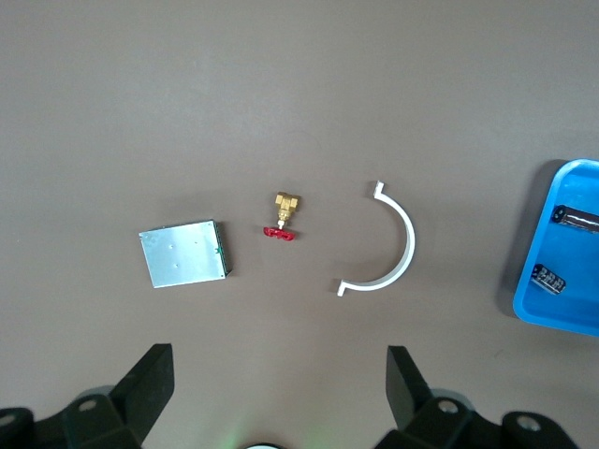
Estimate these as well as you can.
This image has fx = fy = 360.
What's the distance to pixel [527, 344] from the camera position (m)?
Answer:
roughly 0.615 m
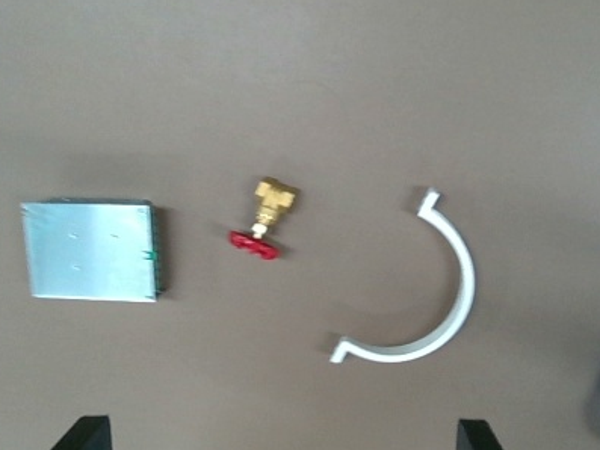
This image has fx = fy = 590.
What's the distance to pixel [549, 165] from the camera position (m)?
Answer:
roughly 0.544 m
